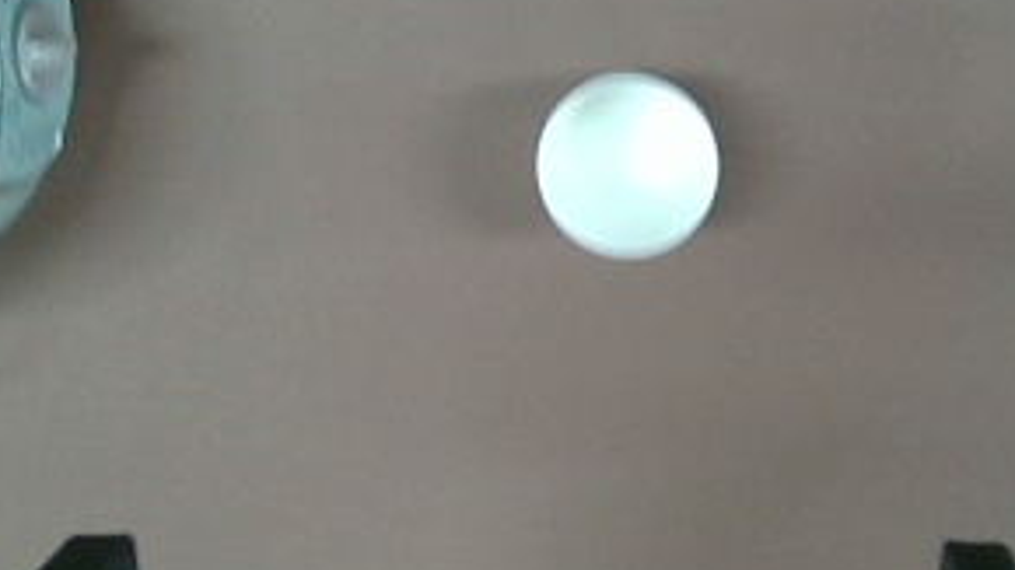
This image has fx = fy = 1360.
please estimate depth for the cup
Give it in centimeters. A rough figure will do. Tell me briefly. The cup sits 58 centimeters from the camera.
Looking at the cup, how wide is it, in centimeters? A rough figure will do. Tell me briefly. A gripper closing on the cup needs an opening of about 8 centimeters.
